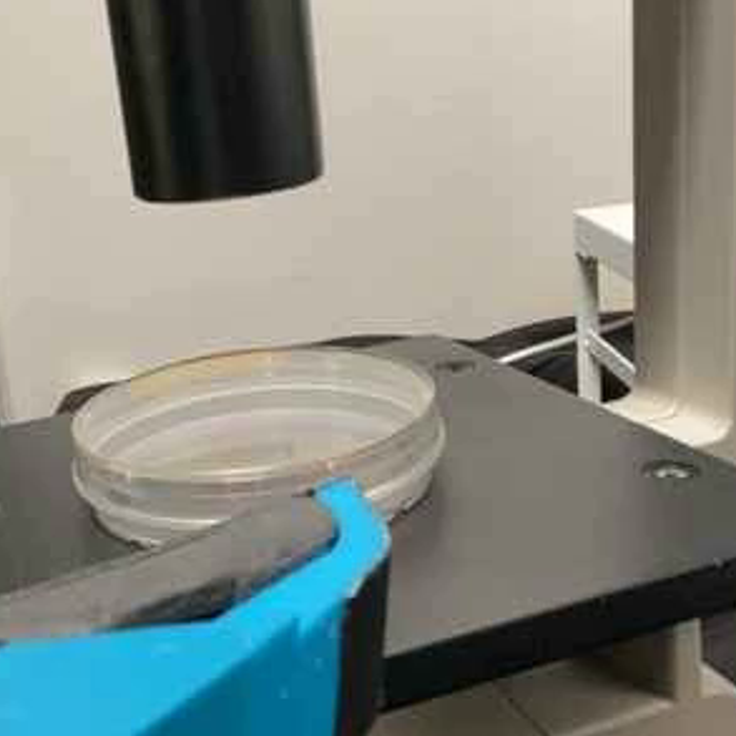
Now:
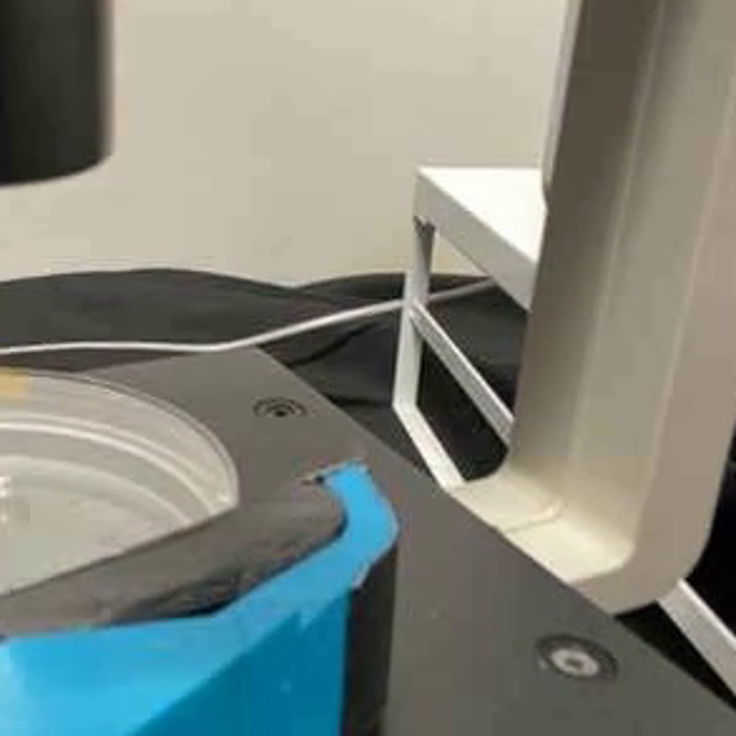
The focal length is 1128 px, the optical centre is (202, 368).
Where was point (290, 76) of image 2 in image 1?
[452, 151]
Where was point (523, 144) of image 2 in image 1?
hidden
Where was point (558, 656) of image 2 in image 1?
[659, 472]
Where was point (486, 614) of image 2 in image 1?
[608, 455]
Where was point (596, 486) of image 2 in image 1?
[699, 384]
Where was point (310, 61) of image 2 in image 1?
[469, 136]
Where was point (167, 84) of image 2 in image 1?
[342, 173]
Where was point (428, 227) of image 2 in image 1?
[590, 260]
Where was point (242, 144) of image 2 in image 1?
[415, 216]
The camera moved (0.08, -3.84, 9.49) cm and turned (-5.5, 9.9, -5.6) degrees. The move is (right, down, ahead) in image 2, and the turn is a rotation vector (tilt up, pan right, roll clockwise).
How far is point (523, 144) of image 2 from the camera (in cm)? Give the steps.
Same point in image 1: hidden, so can't triangulate
Depth ≈ 84.1 cm
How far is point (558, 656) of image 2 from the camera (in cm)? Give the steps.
Same point in image 1: (659, 472)
Lens distortion: small
Corrected for the turn = (659, 472) rotated by (5.5, -9.9, 5.6) degrees = (437, 393)
Disparity in y = 393 - 656 = -263 px
Pixels from centre = 393 - 368 = 25 px
Depth = (focal length × move down - pixels from centre × move ahead) / disparity = (1128 × (-3.84) - 25 × 9.49) / (-263) = (-4331.52 - 237.25) / (-263) = -4568.77 / (-263) = 17.4 cm
